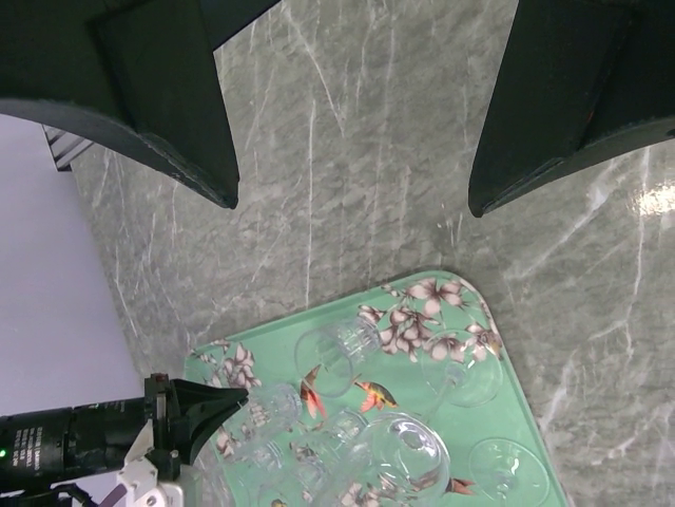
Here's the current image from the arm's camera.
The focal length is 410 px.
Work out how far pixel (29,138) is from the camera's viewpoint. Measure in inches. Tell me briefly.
Looks like 26.9 inches.
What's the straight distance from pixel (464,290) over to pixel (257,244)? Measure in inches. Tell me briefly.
Around 9.6 inches.
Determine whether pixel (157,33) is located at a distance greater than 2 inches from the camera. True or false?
true
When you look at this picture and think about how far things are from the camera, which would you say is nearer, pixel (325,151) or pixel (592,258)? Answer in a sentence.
Pixel (592,258) is closer to the camera.
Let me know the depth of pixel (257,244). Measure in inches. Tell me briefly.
Estimated at 19.1 inches.
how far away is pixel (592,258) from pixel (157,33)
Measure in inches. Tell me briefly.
Around 12.6 inches.
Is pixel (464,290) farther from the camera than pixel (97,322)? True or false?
false
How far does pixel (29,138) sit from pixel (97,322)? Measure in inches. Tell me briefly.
About 12.9 inches apart.
